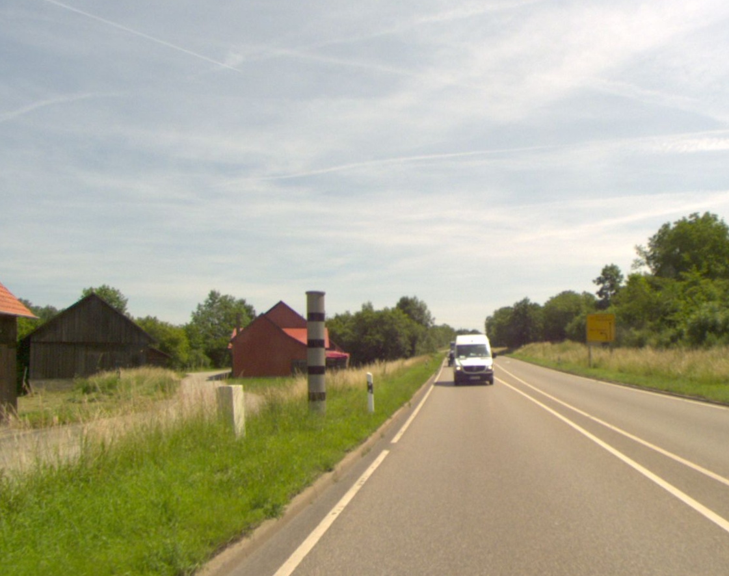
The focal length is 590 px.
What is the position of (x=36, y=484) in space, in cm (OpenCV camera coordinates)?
(-307, 193, 619)

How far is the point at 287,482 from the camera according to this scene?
23.6 feet

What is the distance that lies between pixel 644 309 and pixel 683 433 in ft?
188

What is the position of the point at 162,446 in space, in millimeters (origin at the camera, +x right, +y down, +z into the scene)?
(-2660, 2228, 8573)

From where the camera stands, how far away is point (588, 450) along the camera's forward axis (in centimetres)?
910

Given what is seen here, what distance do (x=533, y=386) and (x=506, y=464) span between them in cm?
1803

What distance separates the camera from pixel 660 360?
26923mm

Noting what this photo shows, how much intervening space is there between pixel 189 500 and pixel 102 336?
209 feet

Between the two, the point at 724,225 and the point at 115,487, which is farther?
the point at 724,225

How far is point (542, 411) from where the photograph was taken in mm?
15324

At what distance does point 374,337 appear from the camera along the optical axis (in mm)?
77785

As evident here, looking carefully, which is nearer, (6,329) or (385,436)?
(385,436)

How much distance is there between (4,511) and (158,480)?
1451mm

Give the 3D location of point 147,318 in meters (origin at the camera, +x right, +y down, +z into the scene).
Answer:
(-26.36, 4.36, 81.63)

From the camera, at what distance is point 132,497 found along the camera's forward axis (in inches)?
243

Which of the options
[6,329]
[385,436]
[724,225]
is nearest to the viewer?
[385,436]

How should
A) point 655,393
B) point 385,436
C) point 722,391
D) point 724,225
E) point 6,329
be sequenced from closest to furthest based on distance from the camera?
1. point 385,436
2. point 722,391
3. point 655,393
4. point 6,329
5. point 724,225

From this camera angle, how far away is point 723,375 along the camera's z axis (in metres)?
18.7

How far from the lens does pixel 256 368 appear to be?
2471 inches

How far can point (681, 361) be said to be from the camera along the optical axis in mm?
24511

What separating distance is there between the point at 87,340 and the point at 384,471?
62204mm

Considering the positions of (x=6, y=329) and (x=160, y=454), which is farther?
(x=6, y=329)

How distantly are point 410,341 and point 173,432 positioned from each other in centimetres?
7088
